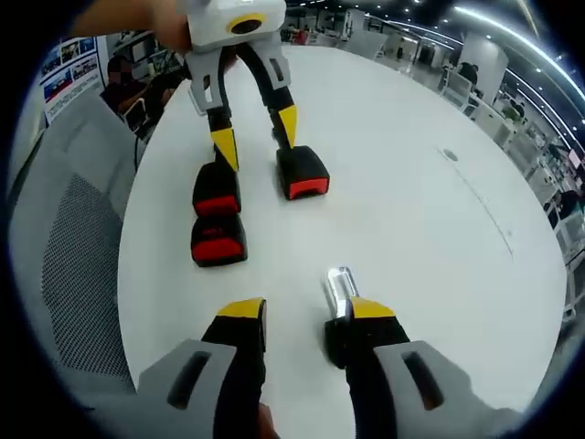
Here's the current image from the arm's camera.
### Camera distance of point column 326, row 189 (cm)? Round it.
Close to 22 cm.

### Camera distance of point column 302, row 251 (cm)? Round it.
Close to 19 cm.

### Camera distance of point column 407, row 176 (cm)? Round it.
Close to 27 cm.

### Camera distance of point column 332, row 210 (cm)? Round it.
Close to 22 cm.

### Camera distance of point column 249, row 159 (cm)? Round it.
Close to 27 cm.

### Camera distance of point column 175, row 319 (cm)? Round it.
Close to 14 cm.

